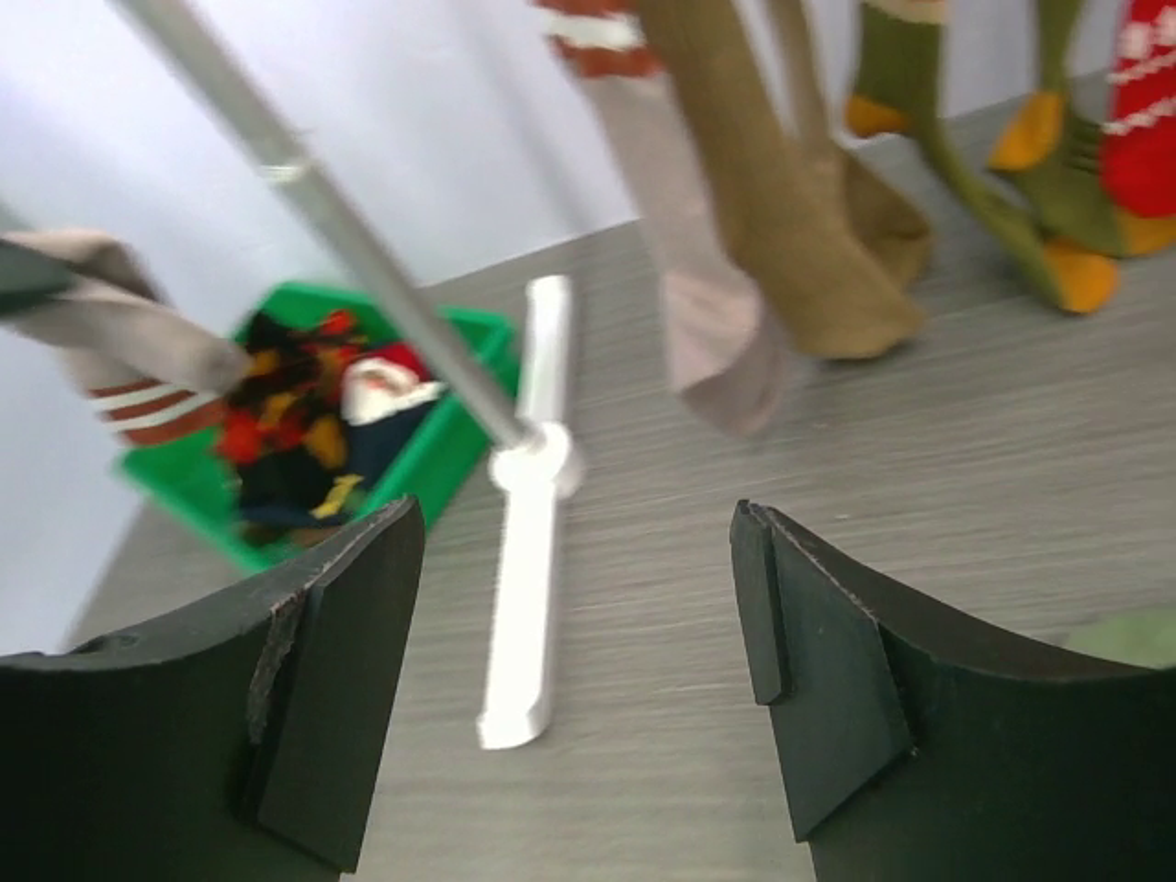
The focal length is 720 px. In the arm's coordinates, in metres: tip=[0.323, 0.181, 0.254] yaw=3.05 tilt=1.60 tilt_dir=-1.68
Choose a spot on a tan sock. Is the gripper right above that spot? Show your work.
Tan sock: at (838, 304)
Going straight down, the gripper lands at: (835, 814)
Error right in the picture ≈ 0.070 m
Error up in the picture ≈ 0.223 m
Picture right, in the arm's axes = (cos(yaw), sin(yaw)) = (cos(3.05), sin(3.05)) = (-0.996, 0.091)
Picture up, in the arm's axes = (-sin(yaw), cos(yaw)) = (-0.091, -0.996)
Move = error right × picture right + error up × picture up = 0.070 × (-0.996, 0.091) + 0.223 × (-0.091, -0.996) = (-0.090, -0.216) m
Target = tip + move = (0.323, 0.181) + (-0.090, -0.216) = (0.233, -0.035) m
Length of the move = √((-0.090)² + (-0.216)²) = 0.234 m
Lined up (within 0.02 m)? 0.234 ≥ 0.02, so no
